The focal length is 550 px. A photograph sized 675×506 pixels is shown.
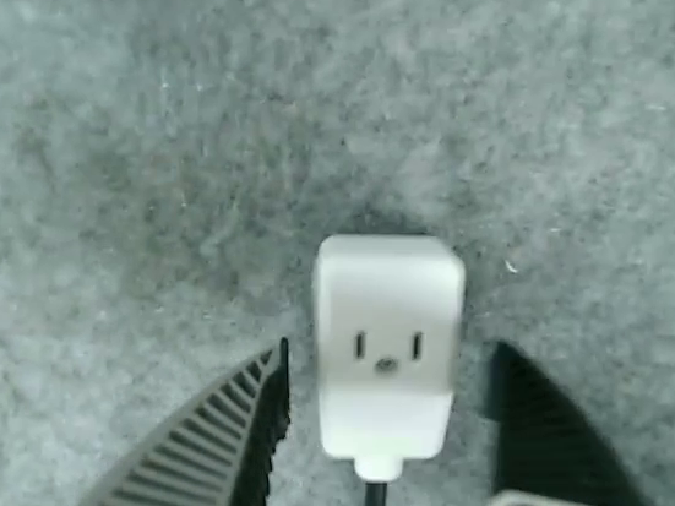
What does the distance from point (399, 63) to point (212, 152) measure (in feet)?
0.15

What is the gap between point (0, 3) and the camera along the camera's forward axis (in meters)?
0.13

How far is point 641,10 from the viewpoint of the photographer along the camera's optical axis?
0.11 metres

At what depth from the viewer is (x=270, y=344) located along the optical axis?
5.60 inches

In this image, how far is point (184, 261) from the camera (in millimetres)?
139

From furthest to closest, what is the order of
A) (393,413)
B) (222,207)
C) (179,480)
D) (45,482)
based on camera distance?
(45,482) → (222,207) → (393,413) → (179,480)

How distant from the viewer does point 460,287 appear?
10.8 cm

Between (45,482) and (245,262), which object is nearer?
(245,262)

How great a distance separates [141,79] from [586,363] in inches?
4.86

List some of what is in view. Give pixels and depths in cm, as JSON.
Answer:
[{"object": "outlet socket", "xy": [388, 336], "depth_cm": 10.8}]

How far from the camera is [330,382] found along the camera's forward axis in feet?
0.35

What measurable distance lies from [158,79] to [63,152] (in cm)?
3.1

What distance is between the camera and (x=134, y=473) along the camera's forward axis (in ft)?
0.28

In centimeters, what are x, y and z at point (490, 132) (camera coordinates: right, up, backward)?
(3.3, 2.6, -12.0)

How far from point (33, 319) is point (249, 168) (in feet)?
0.24

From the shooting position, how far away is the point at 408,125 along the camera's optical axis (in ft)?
0.40

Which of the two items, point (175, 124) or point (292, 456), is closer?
point (175, 124)

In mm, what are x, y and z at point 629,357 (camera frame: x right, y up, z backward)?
(69, -25, -130)
